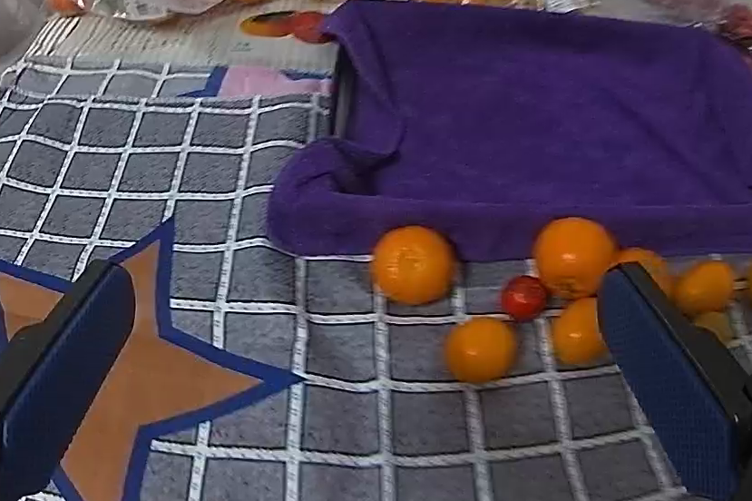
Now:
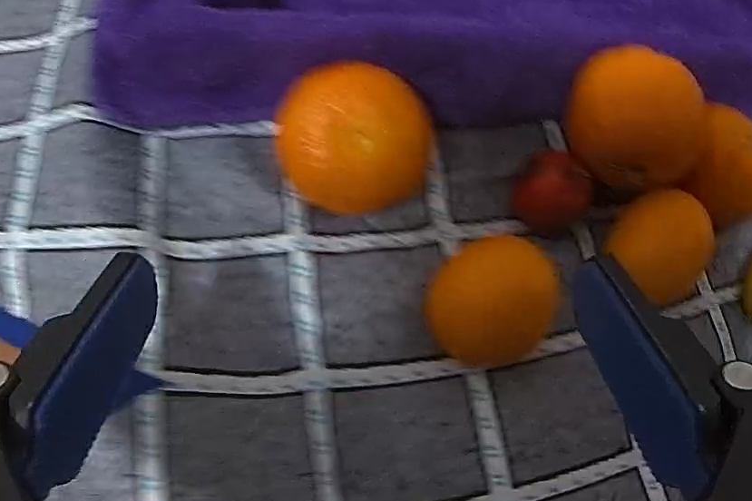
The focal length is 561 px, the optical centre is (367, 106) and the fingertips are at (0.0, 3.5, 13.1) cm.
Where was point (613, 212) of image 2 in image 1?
[561, 311]
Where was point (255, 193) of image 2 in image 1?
[357, 292]
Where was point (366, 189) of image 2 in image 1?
[417, 292]
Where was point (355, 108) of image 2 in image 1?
[414, 250]
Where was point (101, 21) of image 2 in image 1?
[272, 191]
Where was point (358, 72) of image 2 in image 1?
[416, 231]
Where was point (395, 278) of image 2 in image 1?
[431, 338]
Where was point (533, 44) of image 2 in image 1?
[523, 214]
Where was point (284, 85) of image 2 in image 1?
[376, 236]
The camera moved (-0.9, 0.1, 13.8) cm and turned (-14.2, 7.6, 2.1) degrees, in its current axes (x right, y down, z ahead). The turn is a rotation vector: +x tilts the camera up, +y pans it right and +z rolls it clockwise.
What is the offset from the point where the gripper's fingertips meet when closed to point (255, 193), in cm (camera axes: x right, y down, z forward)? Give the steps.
Match in image 1: (357, 292)
Lens distortion: too large to triangulate
Depth by eye ≈ 15.4 cm
Right of the camera = (x − centre x) × depth / focal length = (255 − 367) × 15.4 / 561 = -3.1 cm
Down from the camera = (y − centre y) × depth / focal length = (193 − 106) × 15.4 / 561 = 2.4 cm
From the fingertips = (right, down, depth) − fingertips = (-3.1, 2.4, 15.4) − (0.0, 3.5, 13.1) = (-3.1, -1.1, 2.3) cm
Between the fingers? no
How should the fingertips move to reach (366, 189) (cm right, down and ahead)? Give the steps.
Match in image 1: (417, 292)
Lens distortion: too large to triangulate
Depth by eye ≈ 13.9 cm
Right of the camera = (x − centre x) × depth / focal length = (366 − 367) × 13.9 / 561 = 0.0 cm
Down from the camera = (y − centre y) × depth / focal length = (189 − 106) × 13.9 / 561 = 2.1 cm
From the fingertips = (right, down, depth) − fingertips = (0.0, 2.1, 13.9) − (0.0, 3.5, 13.1) = (0.0, -1.4, 0.8) cm
Between the fingers? maybe
